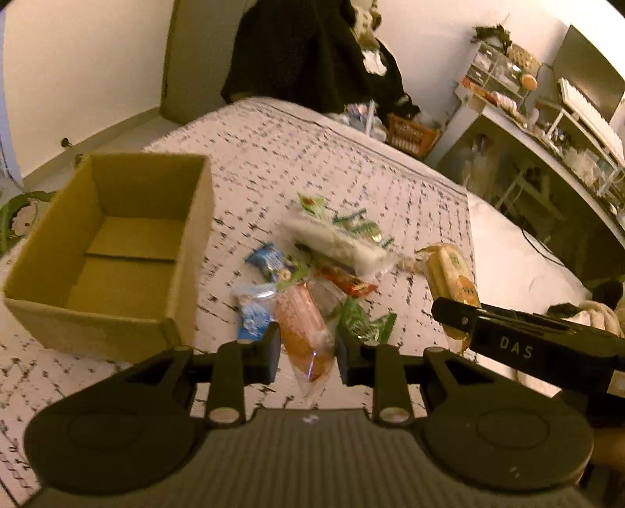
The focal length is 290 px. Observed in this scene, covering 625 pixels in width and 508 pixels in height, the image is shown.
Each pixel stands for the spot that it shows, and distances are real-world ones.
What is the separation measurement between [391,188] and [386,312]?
11.67 inches

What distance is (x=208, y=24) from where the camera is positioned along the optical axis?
101.6cm

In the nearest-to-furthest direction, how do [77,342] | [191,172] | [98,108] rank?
[77,342], [191,172], [98,108]

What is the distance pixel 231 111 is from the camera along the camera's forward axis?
574mm

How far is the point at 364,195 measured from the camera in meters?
0.489

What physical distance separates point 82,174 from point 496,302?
614mm

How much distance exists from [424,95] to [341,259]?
984 mm

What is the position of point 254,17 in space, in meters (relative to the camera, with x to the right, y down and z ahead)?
(-0.157, -0.682, 0.592)

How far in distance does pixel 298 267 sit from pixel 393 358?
260mm

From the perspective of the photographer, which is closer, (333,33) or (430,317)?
(430,317)

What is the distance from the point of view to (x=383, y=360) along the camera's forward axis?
0.288ft

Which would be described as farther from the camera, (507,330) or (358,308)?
(358,308)

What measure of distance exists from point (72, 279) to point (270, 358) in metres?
0.289

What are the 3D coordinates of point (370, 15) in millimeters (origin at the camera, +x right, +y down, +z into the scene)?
(174, -707, 602)

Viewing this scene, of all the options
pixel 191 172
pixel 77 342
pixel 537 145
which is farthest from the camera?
pixel 537 145

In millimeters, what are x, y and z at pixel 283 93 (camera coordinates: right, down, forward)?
(-69, -437, 670)

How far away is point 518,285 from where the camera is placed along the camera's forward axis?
47.0 centimetres

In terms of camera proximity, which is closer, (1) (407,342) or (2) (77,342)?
(2) (77,342)

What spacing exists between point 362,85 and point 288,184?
1.648 ft

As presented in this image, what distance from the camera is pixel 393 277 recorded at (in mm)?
373

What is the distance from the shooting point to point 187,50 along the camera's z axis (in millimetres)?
1141

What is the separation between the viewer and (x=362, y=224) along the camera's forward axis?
412 mm

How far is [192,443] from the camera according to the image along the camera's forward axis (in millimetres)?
47
